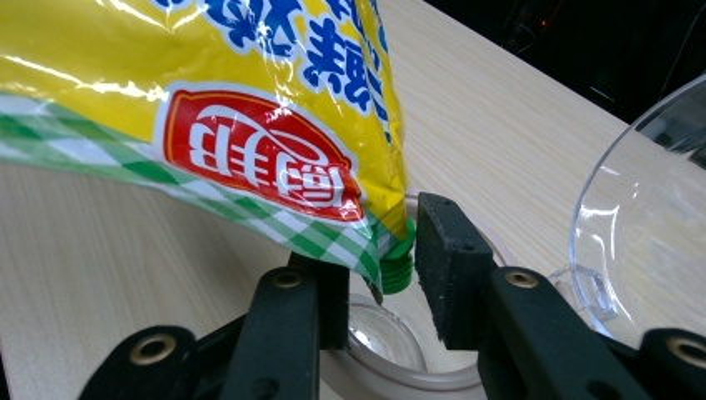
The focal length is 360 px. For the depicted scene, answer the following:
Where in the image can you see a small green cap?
[398,265]

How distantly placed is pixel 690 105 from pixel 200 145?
0.12 meters

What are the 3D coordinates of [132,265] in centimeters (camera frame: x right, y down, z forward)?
(-12.0, 3.6, 19.7)

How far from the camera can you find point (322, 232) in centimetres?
6.9

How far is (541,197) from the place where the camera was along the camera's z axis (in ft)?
1.03

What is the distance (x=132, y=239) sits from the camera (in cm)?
20.7

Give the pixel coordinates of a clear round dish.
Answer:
(375,339)

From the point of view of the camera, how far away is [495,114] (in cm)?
39.6

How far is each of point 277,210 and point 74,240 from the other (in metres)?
0.20

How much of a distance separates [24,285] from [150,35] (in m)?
0.19

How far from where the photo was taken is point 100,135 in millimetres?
54

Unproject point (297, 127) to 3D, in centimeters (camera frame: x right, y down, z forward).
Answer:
(-1.1, -1.4, 7.0)

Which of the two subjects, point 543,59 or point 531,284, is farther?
point 543,59

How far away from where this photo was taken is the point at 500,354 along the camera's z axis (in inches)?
2.74

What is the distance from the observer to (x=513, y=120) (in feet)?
1.30

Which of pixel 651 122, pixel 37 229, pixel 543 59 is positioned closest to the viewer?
pixel 651 122

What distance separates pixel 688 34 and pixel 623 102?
32.6 cm

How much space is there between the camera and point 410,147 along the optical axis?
1.059 feet

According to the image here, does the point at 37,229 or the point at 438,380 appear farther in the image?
the point at 37,229
